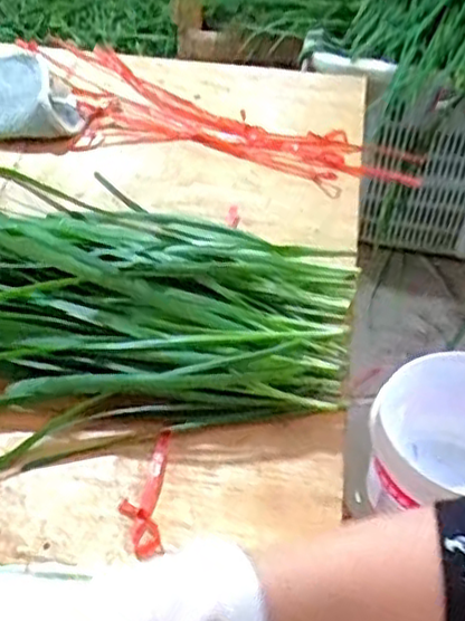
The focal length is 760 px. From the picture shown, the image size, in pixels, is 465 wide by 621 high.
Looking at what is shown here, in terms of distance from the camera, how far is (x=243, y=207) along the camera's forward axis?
652 mm

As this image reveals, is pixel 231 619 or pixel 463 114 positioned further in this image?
pixel 463 114

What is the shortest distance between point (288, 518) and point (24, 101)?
48.1cm

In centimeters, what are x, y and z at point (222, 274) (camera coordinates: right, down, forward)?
(-0.7, -2.4, 51.8)

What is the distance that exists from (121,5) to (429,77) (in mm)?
1008

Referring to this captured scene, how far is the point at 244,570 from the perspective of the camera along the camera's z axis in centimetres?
28.0

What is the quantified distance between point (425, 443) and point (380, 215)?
1.530 ft

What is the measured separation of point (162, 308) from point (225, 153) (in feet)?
0.88

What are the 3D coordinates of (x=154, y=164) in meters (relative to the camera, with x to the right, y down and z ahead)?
(-0.071, -0.131, 0.701)

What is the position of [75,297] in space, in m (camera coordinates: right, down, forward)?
(-0.105, -0.008, 0.506)

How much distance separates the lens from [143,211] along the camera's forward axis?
0.65 m

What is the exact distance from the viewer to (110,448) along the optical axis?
471 millimetres

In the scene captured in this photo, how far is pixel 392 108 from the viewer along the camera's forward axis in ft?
4.16

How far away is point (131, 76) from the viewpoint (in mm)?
819

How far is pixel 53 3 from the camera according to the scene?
2128mm

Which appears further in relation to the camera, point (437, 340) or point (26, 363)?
point (437, 340)

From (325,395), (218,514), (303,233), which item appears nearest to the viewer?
(218,514)

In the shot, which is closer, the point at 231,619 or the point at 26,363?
the point at 231,619

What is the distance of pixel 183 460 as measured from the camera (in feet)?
1.53

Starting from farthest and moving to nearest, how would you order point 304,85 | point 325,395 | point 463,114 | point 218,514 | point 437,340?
point 437,340 > point 463,114 > point 304,85 > point 325,395 > point 218,514

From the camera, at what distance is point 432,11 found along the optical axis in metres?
1.30

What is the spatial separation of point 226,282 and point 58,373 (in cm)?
12.7

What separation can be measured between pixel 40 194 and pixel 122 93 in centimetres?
19.4
